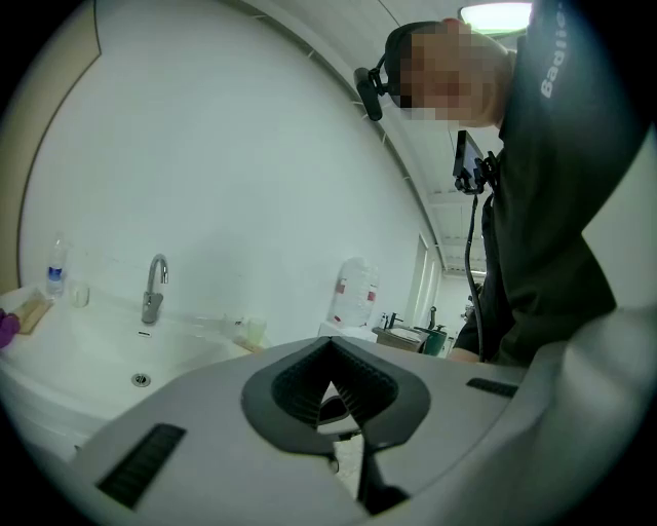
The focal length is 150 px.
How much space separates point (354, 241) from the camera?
1256 millimetres

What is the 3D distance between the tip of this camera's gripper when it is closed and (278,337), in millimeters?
873

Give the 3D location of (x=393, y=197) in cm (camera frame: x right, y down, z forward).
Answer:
(78.8, -80.7, 170.1)

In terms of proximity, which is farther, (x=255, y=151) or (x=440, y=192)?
(x=440, y=192)

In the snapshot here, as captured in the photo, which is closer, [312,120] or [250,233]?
[250,233]

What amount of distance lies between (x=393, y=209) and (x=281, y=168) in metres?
1.431

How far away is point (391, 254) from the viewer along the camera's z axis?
1.747m

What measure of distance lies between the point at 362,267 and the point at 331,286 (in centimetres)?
28.7

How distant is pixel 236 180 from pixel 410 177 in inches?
94.37

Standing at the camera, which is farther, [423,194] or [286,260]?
[423,194]

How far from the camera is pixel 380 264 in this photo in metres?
1.573

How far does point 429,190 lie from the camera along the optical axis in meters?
2.361

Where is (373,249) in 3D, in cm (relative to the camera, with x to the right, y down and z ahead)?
(43.2, -14.9, 145.0)

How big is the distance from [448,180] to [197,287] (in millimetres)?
3247

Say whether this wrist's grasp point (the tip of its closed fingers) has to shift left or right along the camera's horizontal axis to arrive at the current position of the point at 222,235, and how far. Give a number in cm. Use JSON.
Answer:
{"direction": "left", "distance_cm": 46.1}

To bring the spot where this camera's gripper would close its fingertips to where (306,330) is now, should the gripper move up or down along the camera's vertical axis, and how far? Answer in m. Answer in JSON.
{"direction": "down", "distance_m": 0.390}

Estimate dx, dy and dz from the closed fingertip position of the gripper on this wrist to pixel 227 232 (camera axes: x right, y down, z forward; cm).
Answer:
(-44.5, -19.2, 48.5)

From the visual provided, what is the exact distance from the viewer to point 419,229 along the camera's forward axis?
8.199ft

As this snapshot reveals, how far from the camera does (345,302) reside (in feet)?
3.749

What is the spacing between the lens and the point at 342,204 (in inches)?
43.95

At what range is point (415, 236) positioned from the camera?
2386 millimetres

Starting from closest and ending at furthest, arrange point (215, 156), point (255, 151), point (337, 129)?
point (215, 156) < point (255, 151) < point (337, 129)

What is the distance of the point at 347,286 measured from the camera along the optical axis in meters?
1.161

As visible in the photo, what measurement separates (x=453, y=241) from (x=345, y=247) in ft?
11.554

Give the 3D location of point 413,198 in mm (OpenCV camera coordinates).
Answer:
(1384, -1075, 2230)

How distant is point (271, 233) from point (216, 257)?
0.946 feet

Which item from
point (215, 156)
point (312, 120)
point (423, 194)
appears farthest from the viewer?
point (423, 194)
